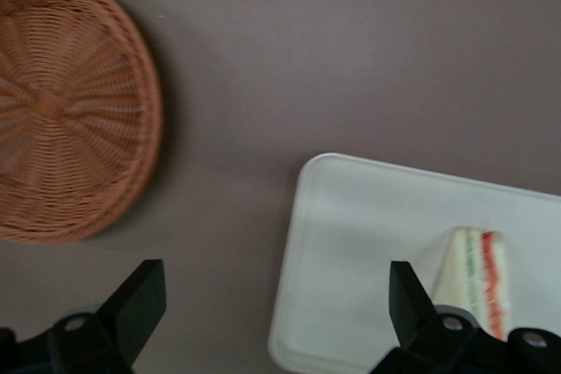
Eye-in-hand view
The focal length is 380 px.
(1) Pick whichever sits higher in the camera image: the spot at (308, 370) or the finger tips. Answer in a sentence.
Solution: In the camera image, the finger tips appear higher than the spot at (308, 370).
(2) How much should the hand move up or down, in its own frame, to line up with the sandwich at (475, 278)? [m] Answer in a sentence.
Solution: For the arm to point straight at the sandwich at (475, 278), its up/down shift in the gripper's frame is 0.130 meters down.
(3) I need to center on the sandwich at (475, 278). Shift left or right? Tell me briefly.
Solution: Hmm, right.
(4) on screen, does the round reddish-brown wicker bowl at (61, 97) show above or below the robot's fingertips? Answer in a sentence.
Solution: The round reddish-brown wicker bowl at (61, 97) appears above the robot's fingertips in the frame.
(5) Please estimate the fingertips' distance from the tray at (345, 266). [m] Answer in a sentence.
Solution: Distance is 0.291 meters.
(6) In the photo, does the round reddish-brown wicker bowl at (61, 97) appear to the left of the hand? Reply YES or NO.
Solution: YES.
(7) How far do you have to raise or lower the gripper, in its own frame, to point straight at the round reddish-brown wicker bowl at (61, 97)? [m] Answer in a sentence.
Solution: The round reddish-brown wicker bowl at (61, 97) is 0.058 meters up.
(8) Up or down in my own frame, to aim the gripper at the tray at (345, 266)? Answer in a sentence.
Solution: For pointing at the tray at (345, 266), the required vertical shift in the tool frame is down.
